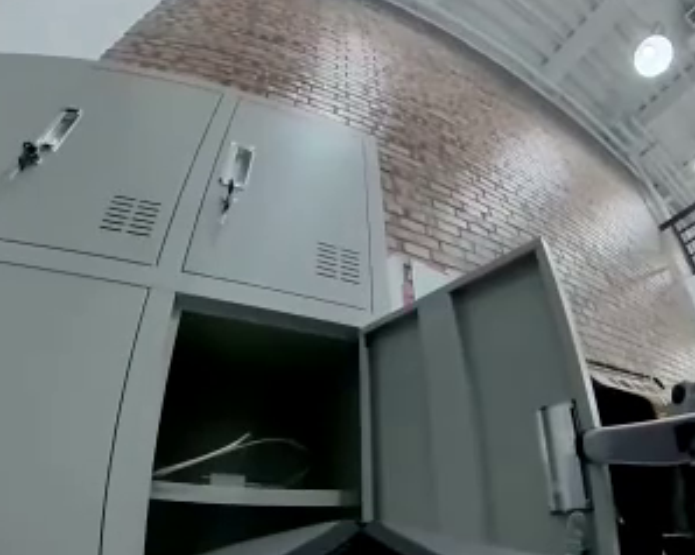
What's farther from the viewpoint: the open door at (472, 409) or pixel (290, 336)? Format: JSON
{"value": "pixel (290, 336)"}

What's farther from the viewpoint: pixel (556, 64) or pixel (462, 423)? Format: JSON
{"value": "pixel (556, 64)"}

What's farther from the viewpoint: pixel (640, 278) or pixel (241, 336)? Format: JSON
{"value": "pixel (640, 278)"}

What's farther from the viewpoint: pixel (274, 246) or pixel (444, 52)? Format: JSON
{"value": "pixel (444, 52)"}

